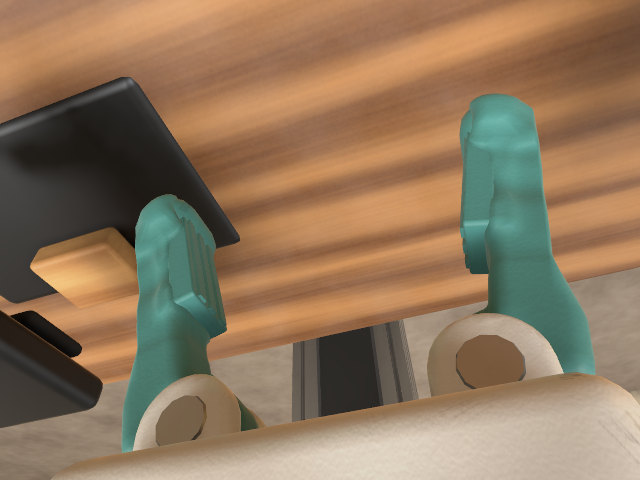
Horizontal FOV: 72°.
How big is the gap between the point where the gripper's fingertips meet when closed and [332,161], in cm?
14.0

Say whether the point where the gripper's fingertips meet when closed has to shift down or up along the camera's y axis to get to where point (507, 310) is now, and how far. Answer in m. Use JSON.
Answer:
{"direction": "down", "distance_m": 0.028}

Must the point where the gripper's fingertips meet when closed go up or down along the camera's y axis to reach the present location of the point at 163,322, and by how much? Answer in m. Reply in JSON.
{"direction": "down", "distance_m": 0.034}

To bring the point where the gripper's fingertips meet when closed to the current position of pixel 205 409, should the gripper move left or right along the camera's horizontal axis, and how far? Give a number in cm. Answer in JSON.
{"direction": "left", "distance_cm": 2.0}

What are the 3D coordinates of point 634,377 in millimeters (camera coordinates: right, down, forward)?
(1519, 664, 2128)

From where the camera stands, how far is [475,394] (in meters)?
0.047

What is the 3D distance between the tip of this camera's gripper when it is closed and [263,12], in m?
0.120

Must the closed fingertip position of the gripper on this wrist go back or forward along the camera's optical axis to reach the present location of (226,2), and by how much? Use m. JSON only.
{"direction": "forward", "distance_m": 0.075}

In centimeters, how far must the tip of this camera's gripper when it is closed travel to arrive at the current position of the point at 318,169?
14.3

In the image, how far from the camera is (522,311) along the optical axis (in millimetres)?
69

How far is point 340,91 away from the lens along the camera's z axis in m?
0.228

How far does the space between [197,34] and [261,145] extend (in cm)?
6.5

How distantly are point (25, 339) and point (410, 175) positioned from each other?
21.6cm

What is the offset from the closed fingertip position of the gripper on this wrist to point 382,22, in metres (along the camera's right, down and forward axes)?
(0.028, -0.084, 0.083)

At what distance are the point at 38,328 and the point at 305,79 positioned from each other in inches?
7.29

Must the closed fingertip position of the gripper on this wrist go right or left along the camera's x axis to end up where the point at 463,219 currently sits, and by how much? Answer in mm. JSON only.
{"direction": "right", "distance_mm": 26}

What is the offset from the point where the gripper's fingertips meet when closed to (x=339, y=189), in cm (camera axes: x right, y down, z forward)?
(1.1, -1.4, 15.2)

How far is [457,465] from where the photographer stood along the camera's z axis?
42 mm

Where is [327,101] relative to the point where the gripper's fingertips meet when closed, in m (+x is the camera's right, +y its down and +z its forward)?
(0.003, -0.056, 0.110)

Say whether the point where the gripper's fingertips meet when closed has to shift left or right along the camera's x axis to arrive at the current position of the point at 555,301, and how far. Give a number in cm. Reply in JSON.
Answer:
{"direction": "right", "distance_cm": 3.5}
